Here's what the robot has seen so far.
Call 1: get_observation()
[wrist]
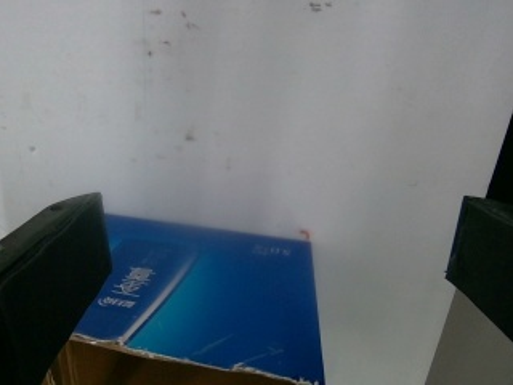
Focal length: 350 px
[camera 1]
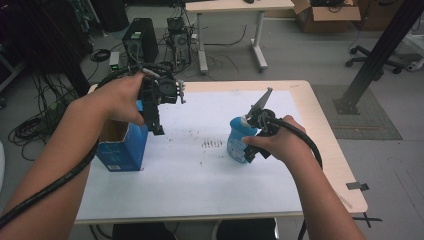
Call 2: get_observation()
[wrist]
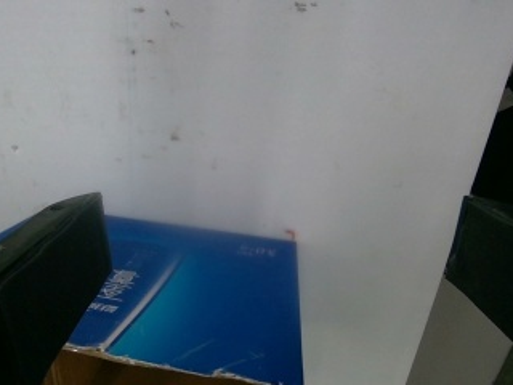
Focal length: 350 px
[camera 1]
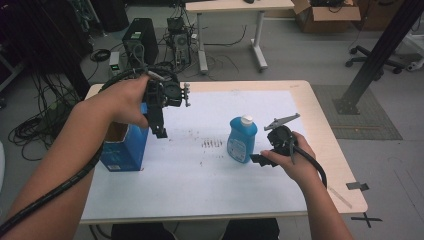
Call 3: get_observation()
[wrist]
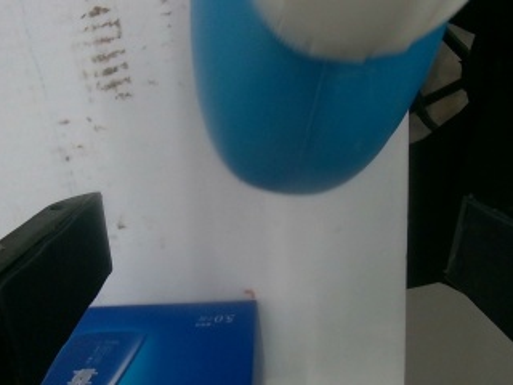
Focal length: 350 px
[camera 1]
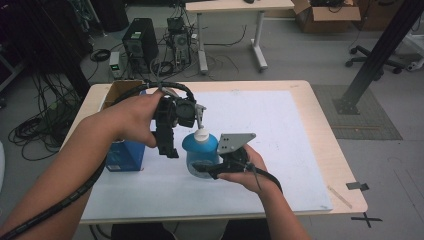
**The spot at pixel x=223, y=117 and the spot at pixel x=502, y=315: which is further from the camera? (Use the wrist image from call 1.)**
The spot at pixel x=223, y=117

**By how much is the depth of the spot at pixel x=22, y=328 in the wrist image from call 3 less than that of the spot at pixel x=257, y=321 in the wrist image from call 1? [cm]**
14.9 centimetres

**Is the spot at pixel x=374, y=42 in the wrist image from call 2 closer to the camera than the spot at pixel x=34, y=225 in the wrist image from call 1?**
No

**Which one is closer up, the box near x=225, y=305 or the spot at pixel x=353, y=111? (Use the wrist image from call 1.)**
The box near x=225, y=305

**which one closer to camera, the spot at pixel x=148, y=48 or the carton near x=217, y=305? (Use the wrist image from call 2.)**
The carton near x=217, y=305

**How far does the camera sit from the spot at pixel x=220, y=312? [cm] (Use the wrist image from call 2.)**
22.0 centimetres

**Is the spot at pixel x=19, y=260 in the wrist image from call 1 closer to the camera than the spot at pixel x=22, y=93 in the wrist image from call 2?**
Yes

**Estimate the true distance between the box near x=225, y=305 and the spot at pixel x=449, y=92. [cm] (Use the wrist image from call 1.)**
23.3 centimetres

